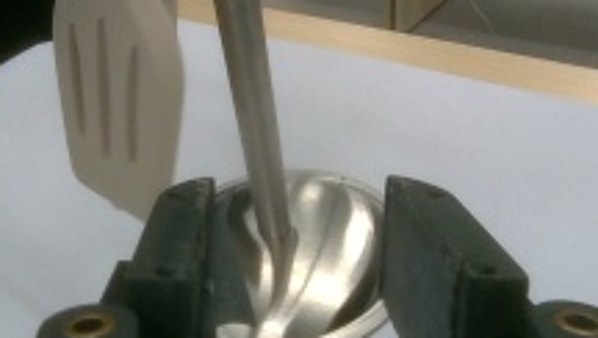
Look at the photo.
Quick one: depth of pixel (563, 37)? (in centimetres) 186.8 cm
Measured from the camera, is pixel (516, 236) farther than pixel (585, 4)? No
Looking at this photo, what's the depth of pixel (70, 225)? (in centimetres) 36.9 cm
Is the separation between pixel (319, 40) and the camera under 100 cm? Yes
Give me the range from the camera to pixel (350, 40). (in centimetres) 58.9 cm
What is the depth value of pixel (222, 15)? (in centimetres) 24.9 cm
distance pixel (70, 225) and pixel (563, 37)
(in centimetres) 181.2 cm
